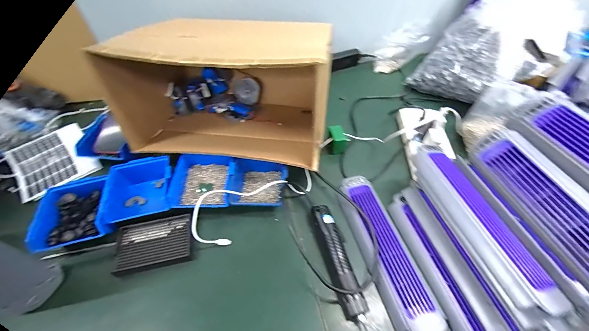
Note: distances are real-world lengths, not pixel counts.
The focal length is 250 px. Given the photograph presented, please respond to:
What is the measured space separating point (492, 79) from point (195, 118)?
2.610 feet

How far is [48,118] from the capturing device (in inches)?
25.94

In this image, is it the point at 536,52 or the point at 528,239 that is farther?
the point at 536,52

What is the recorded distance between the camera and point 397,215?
20.26 inches

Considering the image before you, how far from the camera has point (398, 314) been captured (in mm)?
401

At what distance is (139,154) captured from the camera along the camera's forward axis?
58.1 cm

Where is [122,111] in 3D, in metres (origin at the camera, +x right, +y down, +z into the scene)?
(-0.634, -0.198, 0.939)

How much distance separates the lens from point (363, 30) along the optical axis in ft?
2.92

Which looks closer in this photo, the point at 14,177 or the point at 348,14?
the point at 14,177

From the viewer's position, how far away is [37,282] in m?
0.43

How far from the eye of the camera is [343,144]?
2.110 feet

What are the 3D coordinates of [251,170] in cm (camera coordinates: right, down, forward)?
(-10.2, 1.3, 60.5)

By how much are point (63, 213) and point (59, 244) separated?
0.285 feet

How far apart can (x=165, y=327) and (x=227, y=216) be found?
212mm

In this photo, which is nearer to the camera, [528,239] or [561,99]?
[528,239]

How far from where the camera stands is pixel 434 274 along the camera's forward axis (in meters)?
0.44

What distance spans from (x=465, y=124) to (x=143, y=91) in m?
0.95

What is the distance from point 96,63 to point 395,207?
711 millimetres

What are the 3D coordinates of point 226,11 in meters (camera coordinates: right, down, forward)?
(-0.303, -0.684, 1.132)

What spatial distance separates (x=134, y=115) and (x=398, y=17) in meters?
1.03

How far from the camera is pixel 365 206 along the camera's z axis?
0.53 m

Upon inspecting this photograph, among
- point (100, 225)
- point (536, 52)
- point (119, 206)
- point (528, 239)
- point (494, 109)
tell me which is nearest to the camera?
point (528, 239)

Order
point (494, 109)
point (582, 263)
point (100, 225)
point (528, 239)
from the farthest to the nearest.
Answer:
1. point (494, 109)
2. point (100, 225)
3. point (528, 239)
4. point (582, 263)
